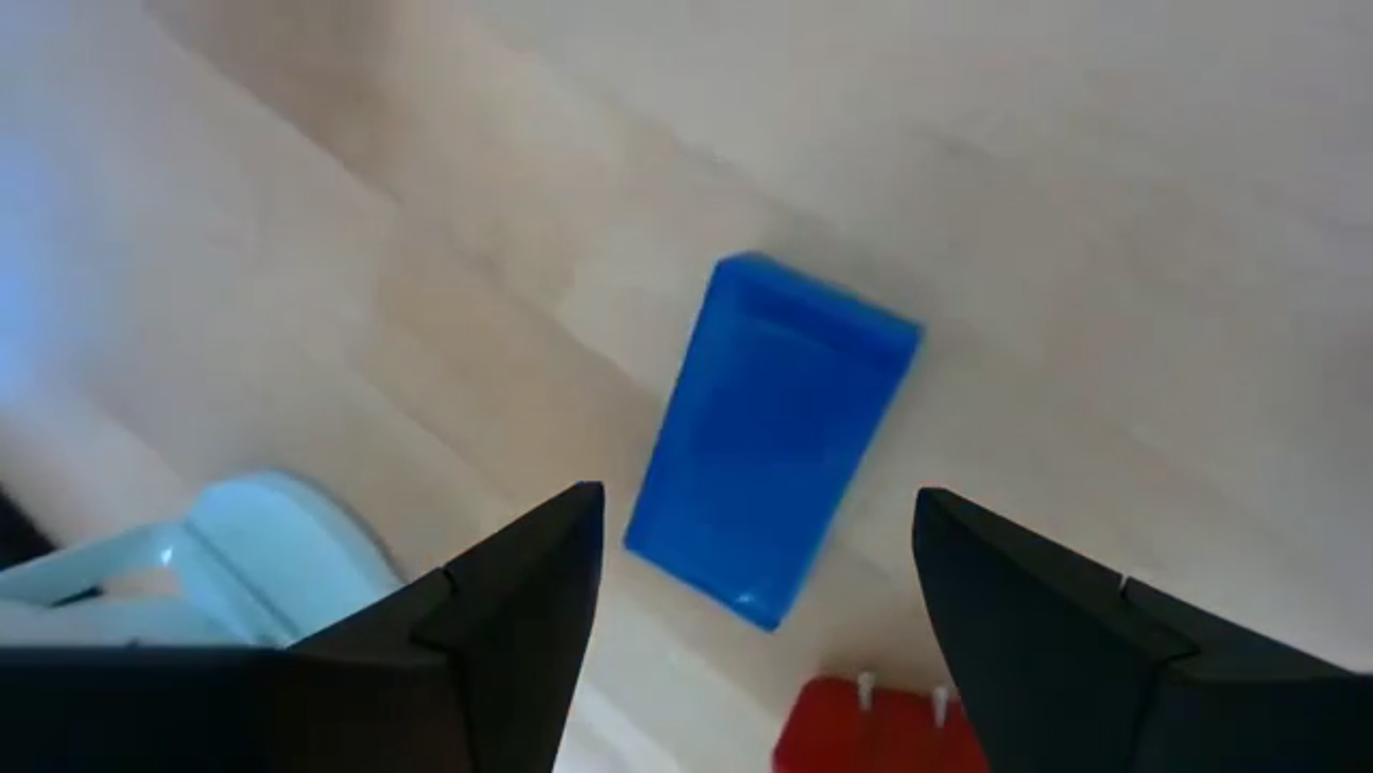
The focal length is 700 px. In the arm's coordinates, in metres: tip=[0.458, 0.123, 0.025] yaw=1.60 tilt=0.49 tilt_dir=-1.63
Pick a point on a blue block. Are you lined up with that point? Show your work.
Blue block: at (799, 355)
Where the gripper would land: (784, 486)
Error right in the image ~ 0.002 m
Error up in the image ~ 0.023 m
Image right, in the arm's axes = (cos(yaw), sin(yaw)) = (cos(1.60), sin(1.60)) = (-0.029, 1.000)
Image up, in the arm's axes = (-sin(yaw), cos(yaw)) = (-1.000, -0.029)
Move = error right * image right + error up * image up = 0.002 * (-0.029, 1.000) + 0.023 * (-1.000, -0.029) = (-0.023, 0.001) m
Goal = tip + move = (0.458, 0.123) + (-0.023, 0.001) = (0.435, 0.124) m
Length of the move = sqrt((-0.023)**2 + 0.001**2) = 0.023 m
Lined up (within 0.02 m)? 0.023 >= 0.02, so no
